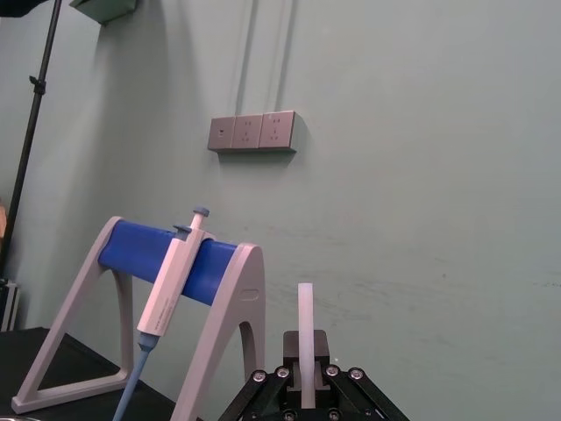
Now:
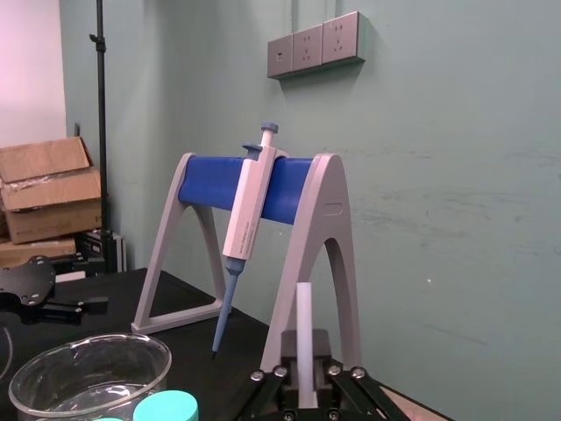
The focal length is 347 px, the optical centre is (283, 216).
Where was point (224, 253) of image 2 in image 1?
[139, 327]
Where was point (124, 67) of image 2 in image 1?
[60, 109]
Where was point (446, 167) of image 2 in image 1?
[357, 255]
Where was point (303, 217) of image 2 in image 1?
[221, 301]
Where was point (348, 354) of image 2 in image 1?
out of view
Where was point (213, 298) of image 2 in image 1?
[117, 368]
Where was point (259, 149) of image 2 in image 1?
[188, 231]
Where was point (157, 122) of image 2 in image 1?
[86, 169]
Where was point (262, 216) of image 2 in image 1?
[182, 293]
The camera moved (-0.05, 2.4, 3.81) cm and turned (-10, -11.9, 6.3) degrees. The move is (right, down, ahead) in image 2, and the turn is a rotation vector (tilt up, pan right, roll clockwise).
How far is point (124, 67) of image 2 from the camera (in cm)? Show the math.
Match in image 1: (60, 109)
Lens distortion: small
With the camera's turn undone = (60, 109) rotated by (10, 11.9, -6.3) degrees = (128, 75)
Disparity in y = 75 - 67 = 8 px, too small to triangulate
Depth ≈ 158.6 cm
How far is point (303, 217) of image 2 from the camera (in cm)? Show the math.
Match in image 1: (221, 301)
Lens distortion: small
With the camera's turn undone = (221, 301) rotated by (10, 11.9, -6.3) degrees = (300, 240)
Disparity in y = 240 - 217 = 23 px
Pixels from centre = 240 - 216 = 24 px
Depth = (focal length × move down - pixels from centre × move ahead) / disparity = (347 × 2.4 - 24 × 3.81) / 23 = (832.8 - 91.44) / 23 = 741.36 / 23 = 32.2 cm
